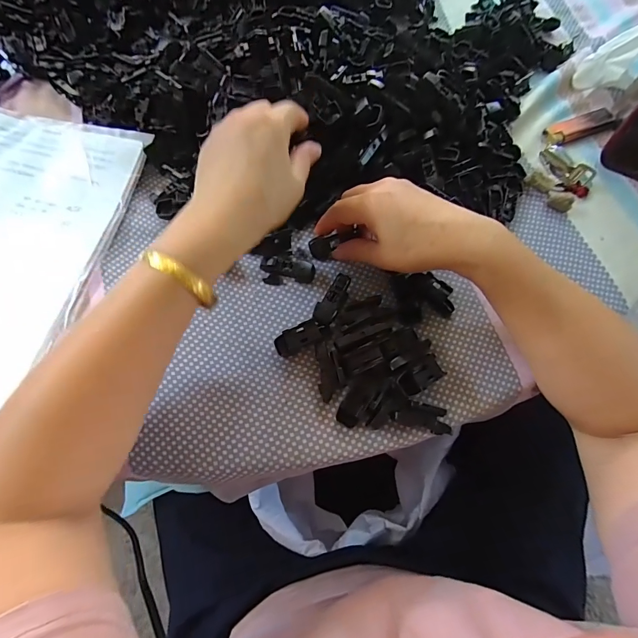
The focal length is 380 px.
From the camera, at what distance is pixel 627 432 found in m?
0.27

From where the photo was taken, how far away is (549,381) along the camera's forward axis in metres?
0.29

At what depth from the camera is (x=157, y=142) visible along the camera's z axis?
36.4 cm

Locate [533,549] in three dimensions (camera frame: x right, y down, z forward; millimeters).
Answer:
(277, 299, 486)

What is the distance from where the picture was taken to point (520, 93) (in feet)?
1.41

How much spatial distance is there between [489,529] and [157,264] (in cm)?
56.8

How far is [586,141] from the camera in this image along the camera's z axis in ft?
1.34

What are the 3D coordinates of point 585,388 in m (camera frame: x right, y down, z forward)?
(0.193, 0.050, 0.272)

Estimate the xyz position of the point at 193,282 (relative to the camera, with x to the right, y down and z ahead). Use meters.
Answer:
(-0.075, -0.022, 0.223)

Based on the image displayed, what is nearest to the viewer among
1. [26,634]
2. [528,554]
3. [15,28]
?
[26,634]

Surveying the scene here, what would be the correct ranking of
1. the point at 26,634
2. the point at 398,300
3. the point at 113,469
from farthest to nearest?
1. the point at 398,300
2. the point at 113,469
3. the point at 26,634

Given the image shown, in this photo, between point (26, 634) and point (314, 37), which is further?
point (314, 37)

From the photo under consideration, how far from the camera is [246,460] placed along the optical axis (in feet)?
0.92

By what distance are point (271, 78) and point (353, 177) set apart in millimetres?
112

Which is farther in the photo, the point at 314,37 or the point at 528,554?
the point at 528,554

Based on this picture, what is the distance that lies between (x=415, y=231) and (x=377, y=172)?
11.0 centimetres

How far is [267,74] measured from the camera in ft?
1.09

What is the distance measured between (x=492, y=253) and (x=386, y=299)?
0.328 ft

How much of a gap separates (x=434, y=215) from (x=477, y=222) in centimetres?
3.0

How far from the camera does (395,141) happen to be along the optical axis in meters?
0.34

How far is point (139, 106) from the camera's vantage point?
361mm

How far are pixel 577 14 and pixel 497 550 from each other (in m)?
0.71

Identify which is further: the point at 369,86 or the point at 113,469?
the point at 369,86
